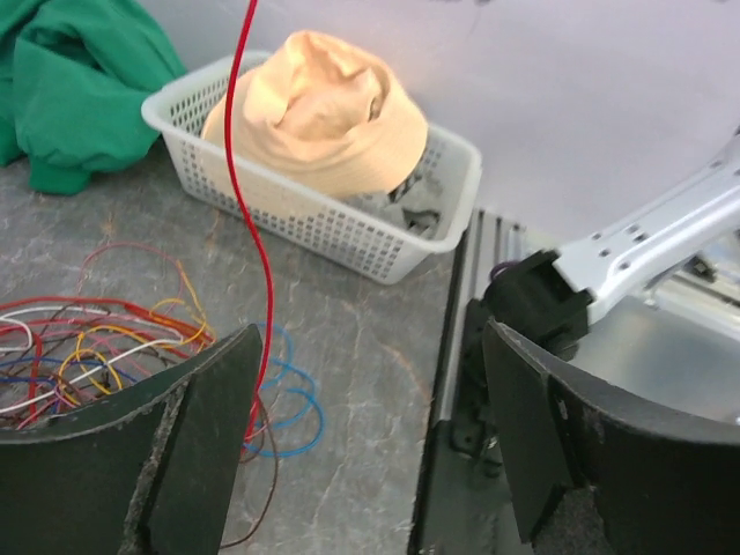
The nearer to the camera, of pixel (541,148) and pixel (471,531), is pixel (471,531).
The depth of pixel (98,208) is forty-seven centimetres.
The estimated depth of pixel (131,305) from the camera is forty centimetres.
Seen from the camera, pixel (545,295) lies at a depth of thirty-seven centimetres.
A string stretched from pixel (169,201) to pixel (541,148) would measure forty-nine centimetres.
The z-distance from the camera to pixel (69,38) is forty-six centimetres.
Along the camera's viewing axis, pixel (169,201) is fifty-one centimetres out.
